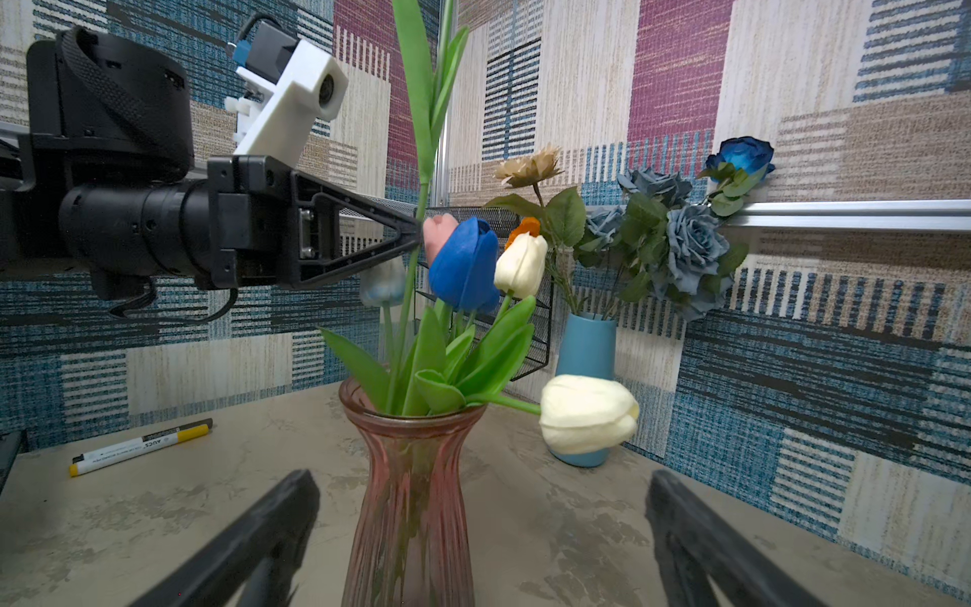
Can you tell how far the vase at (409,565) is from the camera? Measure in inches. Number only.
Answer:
8.3
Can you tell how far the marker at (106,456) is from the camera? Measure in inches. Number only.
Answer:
17.6
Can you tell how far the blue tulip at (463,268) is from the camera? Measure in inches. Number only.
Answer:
6.4
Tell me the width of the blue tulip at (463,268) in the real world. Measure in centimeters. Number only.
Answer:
3.2
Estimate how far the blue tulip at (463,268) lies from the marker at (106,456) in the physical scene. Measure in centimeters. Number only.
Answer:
59.9
